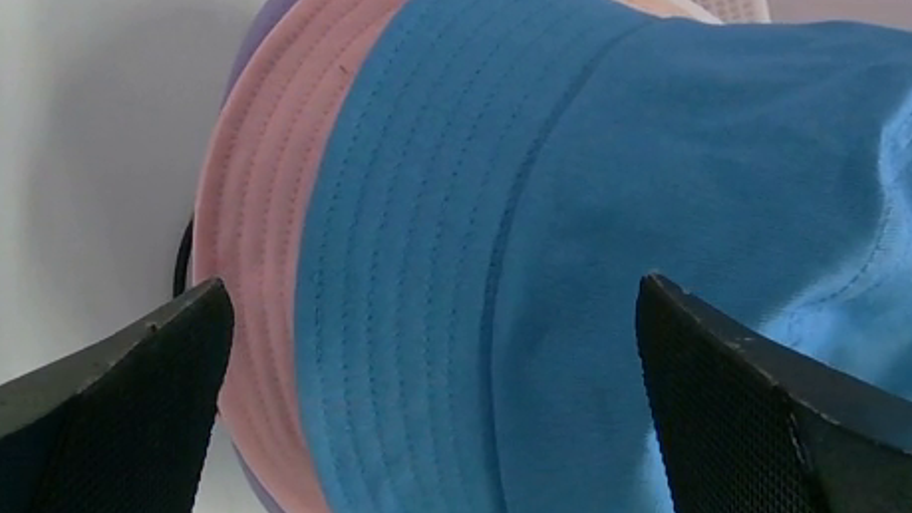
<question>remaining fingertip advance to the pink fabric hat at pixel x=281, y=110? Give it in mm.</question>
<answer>75 millimeters along the approach axis.</answer>
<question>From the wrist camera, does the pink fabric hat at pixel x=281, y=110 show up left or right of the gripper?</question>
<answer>That's left.</answer>
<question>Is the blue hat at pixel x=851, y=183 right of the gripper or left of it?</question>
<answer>Hmm, right.</answer>
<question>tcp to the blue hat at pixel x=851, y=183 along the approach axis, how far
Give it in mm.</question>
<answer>Around 24 millimeters forward.</answer>
